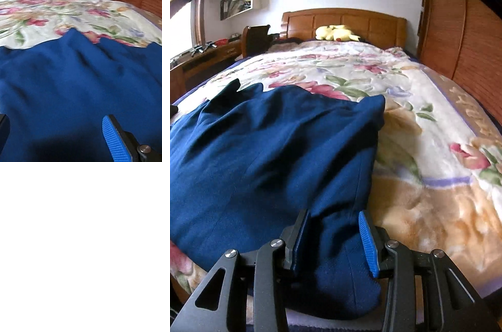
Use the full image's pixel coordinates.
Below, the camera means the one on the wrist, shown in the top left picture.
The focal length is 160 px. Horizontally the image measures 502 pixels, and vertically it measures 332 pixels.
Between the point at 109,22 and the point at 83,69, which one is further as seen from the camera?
the point at 109,22

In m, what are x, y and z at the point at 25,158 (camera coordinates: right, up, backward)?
(-0.056, -0.083, -0.147)

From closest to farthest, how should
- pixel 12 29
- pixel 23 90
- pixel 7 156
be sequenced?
1. pixel 7 156
2. pixel 23 90
3. pixel 12 29

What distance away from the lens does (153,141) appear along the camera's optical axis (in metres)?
0.19

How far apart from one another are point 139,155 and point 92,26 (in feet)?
1.95

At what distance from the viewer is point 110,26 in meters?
0.65

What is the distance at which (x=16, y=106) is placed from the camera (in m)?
0.20

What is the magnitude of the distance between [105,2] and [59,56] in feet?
2.60

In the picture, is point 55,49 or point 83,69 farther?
point 55,49

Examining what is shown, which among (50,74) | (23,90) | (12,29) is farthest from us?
(12,29)

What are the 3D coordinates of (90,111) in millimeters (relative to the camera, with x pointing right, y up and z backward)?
(14, -43, -221)

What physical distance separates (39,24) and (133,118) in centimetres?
47.0

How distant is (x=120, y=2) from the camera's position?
0.91 metres

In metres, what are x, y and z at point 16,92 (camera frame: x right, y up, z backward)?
(-0.097, -0.018, -0.226)

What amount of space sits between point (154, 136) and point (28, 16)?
62.0 cm

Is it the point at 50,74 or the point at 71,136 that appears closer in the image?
the point at 71,136

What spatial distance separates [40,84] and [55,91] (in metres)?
0.03

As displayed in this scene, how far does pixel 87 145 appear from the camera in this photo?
17.8cm

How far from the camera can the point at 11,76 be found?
0.832ft

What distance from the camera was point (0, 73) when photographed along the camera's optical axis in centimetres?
25.6

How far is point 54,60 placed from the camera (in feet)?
1.03

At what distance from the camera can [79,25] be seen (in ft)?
1.93

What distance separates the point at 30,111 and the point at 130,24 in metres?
0.69
